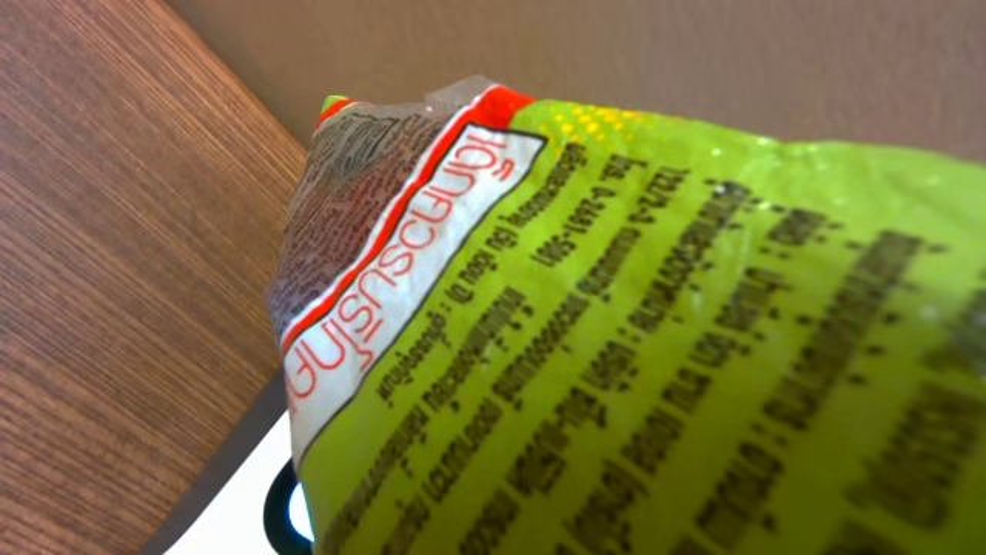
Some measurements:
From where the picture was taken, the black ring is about 12.6 centimetres away.
